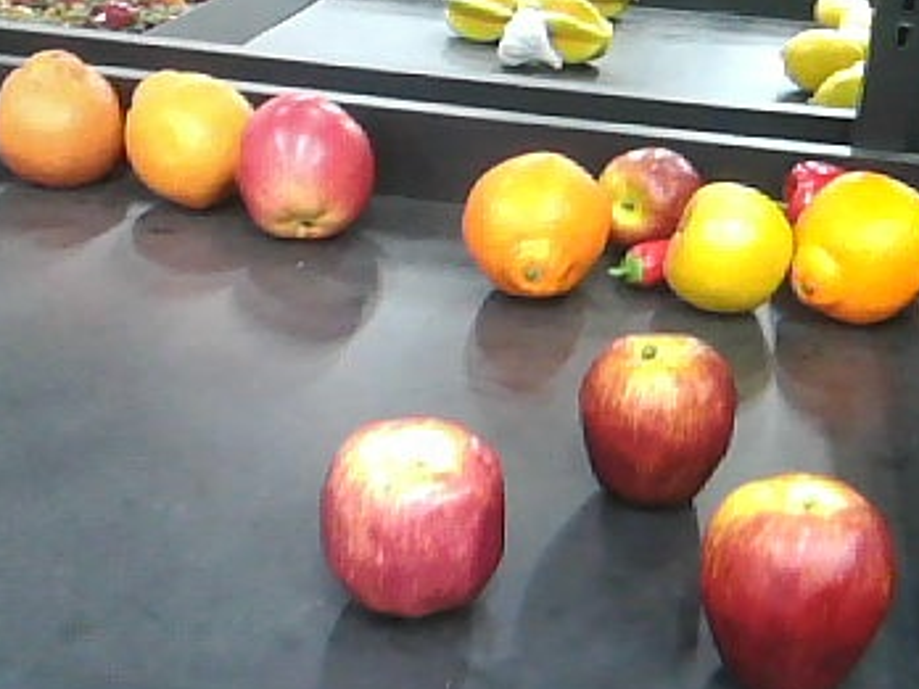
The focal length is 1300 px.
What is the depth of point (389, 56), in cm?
143.6
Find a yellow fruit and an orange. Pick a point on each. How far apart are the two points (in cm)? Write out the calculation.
Yellow fruit: at (732, 246), depth ≈ 82.0 cm
Orange: at (537, 217), depth ≈ 82.4 cm
Difference in the image plane ≈ 12.4 cm
Depth difference = 82.4 − 82.0 = 0.4 cm
Total distance = √(difference in the image plane² + depth difference²) = √(12.4² + 0.4²) = 12.4 cm
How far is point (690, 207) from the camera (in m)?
0.847
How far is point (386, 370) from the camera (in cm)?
76.2
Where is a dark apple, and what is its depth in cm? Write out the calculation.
Position in the image: (661, 397)
Opposite edges: (658, 333), (658, 505)
Size in the image = 505 − 333 = 172 px
True size ≈ 8.2 cm
Depth = focal length × true size / size in the image = 1300 × 8.2 / 172 = 62.0 cm
